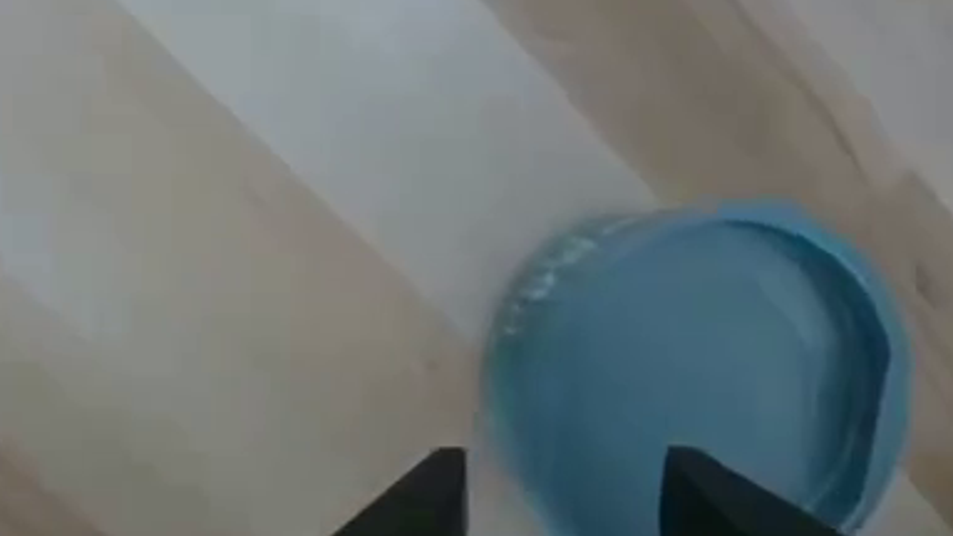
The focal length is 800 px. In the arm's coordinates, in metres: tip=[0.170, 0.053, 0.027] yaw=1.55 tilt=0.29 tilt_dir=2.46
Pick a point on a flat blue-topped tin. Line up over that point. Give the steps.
Flat blue-topped tin: pixel (703, 393)
Spot straight below the gripper: (512, 422)
Error right in the image ~ 0.037 m
Error up in the image ~ 0.004 m
Image right, in the arm's axes = (cos(yaw), sin(yaw)) = (cos(1.55), sin(1.55)) = (0.021, 1.000)
Image up, in the arm's axes = (-sin(yaw), cos(yaw)) = (-1.000, 0.021)
Move = error right * image right + error up * image up = 0.037 * (0.021, 1.000) + 0.004 * (-1.000, 0.021) = (-0.003, 0.037) m
Goal = tip + move = (0.170, 0.053) + (-0.003, 0.037) = (0.167, 0.090) m
Length of the move = sqrt((-0.003)**2 + 0.037**2) = 0.037 m
Lined up before moving (within 0.02 m)? 0.037 >= 0.02, so no
